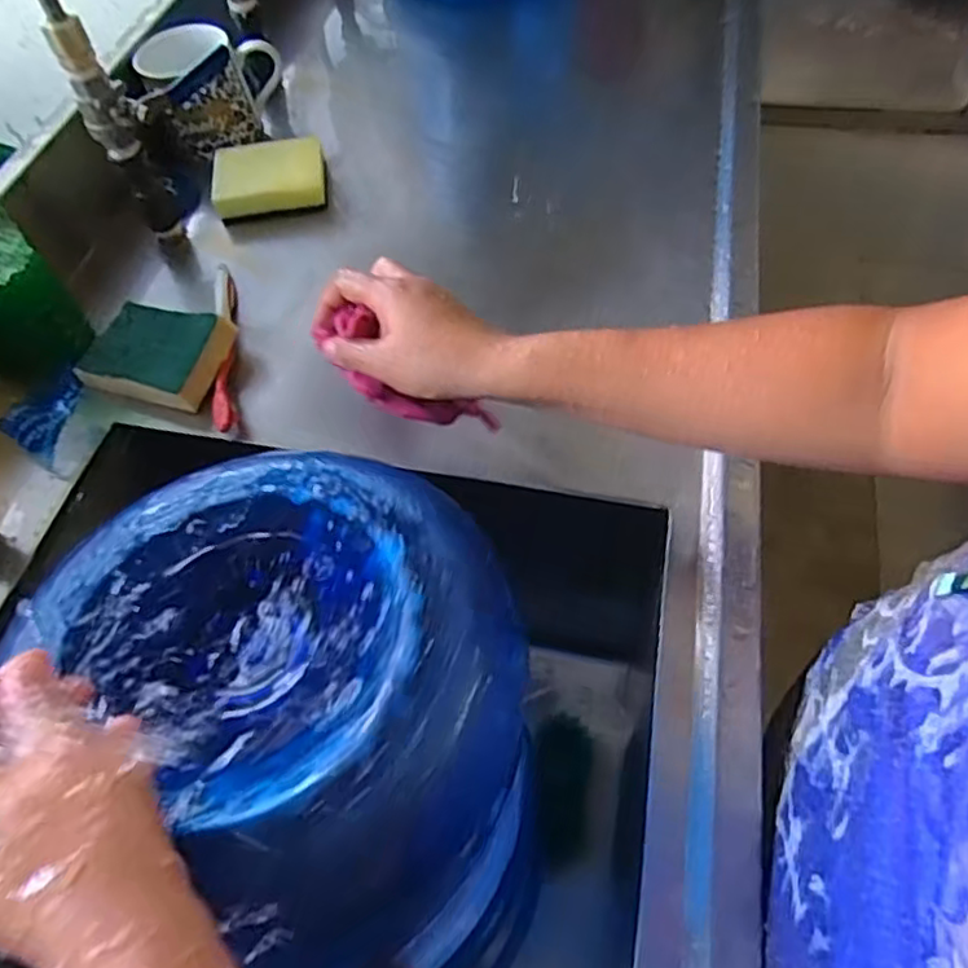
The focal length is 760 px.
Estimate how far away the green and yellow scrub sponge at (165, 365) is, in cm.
59.9
